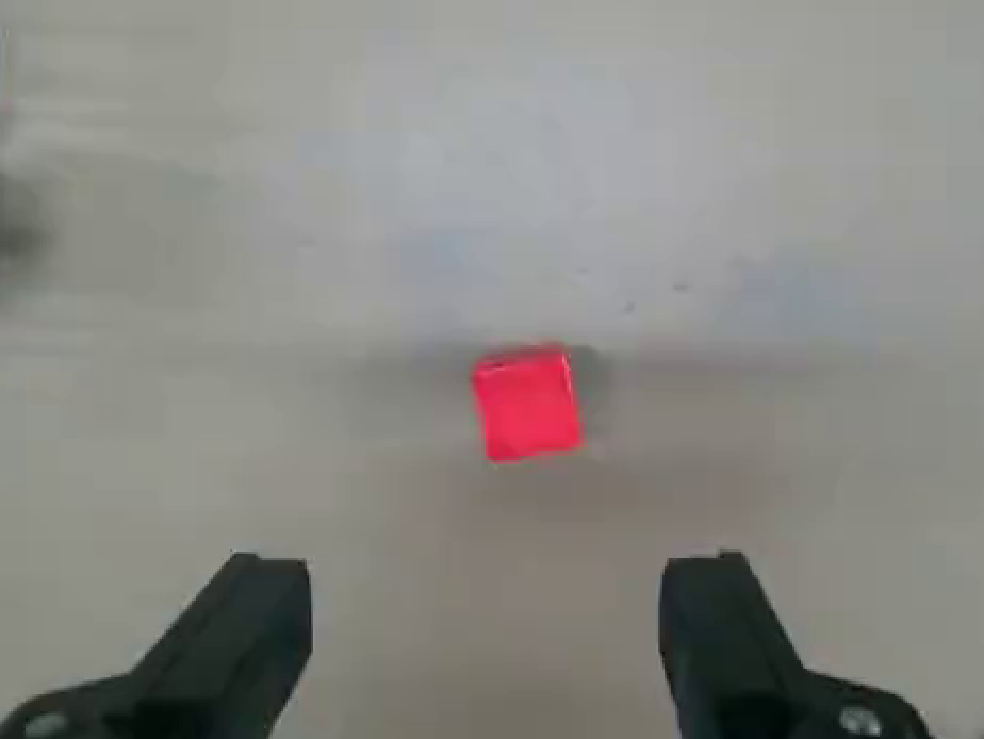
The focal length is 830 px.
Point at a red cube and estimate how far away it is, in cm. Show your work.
Pixel: (525, 388)
Endpoints: (479, 411), (574, 396)
Size in the image = √((574 − 479)² + (411 − 396)²) = 96 px
Actual size ≈ 4.9 cm
Depth = focal length × actual size ÷ size in the image = 830 × 4.9 ÷ 96 = 42.4 cm
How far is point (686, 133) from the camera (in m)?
0.50
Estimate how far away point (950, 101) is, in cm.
49.7
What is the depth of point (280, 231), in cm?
50.7
